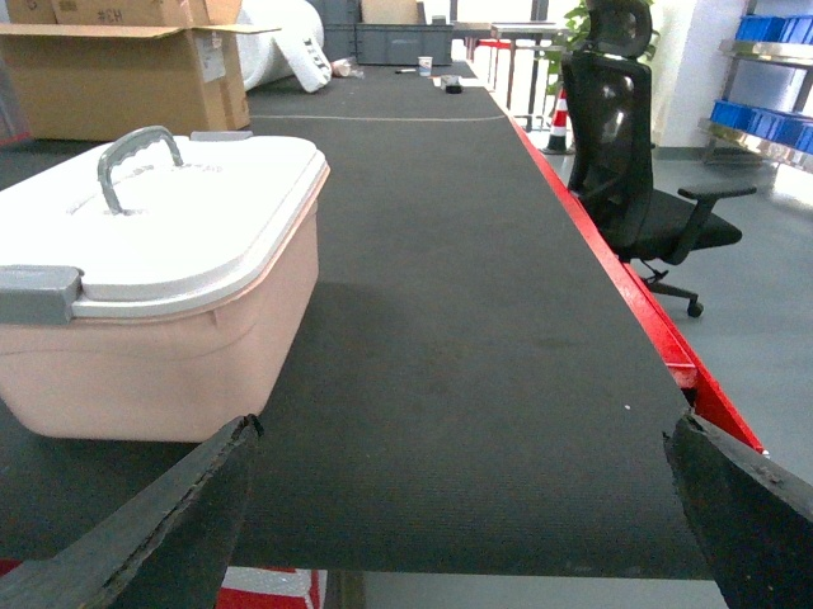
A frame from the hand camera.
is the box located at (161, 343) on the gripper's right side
No
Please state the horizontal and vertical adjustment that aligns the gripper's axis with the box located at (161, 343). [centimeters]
Left by 16.4 cm / down by 9.8 cm
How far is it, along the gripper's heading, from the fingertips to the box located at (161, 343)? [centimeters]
17.9 cm
